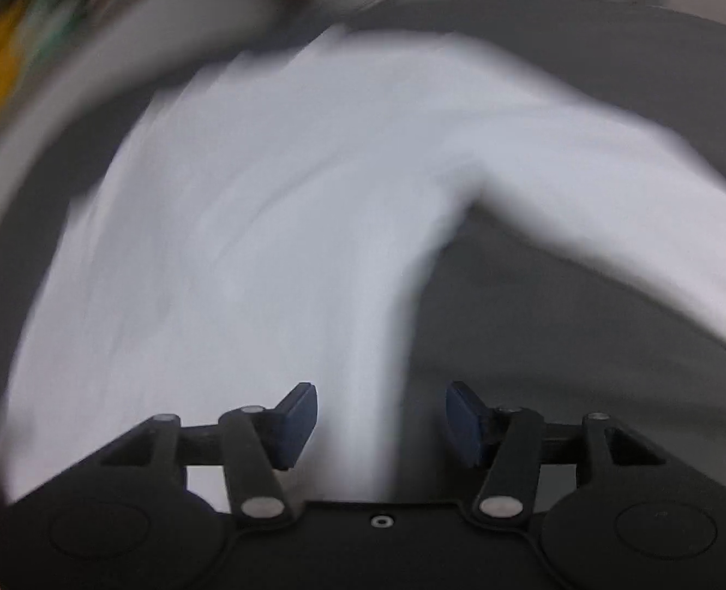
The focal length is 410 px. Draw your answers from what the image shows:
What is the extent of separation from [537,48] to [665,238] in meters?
0.24

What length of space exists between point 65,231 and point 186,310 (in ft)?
1.00

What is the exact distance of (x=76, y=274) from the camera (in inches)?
14.23

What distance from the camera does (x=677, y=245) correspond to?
19.4 cm

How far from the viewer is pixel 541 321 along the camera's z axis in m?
0.20

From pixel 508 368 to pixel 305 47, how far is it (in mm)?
439

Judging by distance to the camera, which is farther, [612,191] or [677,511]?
[612,191]

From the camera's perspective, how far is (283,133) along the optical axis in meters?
0.34

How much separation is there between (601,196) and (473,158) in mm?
93

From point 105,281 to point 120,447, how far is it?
1.084 feet

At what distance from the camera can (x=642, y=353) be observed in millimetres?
179

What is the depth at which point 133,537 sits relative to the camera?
0.05 m

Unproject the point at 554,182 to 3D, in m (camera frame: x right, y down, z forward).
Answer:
(0.126, -0.075, 0.240)

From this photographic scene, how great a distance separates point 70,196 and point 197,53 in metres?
0.31

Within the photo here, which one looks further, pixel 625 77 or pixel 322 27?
pixel 322 27

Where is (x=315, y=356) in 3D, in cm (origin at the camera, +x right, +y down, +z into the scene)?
(-2.8, 3.6, 23.3)

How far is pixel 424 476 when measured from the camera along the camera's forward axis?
18.6cm

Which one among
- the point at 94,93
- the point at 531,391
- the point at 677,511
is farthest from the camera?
the point at 94,93

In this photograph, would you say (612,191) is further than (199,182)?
No

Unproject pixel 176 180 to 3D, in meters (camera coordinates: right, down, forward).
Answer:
(-0.189, -0.115, 0.368)

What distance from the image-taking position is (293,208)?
294 millimetres

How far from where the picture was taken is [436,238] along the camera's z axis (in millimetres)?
246

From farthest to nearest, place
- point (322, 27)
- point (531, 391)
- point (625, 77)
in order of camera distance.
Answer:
point (322, 27)
point (625, 77)
point (531, 391)
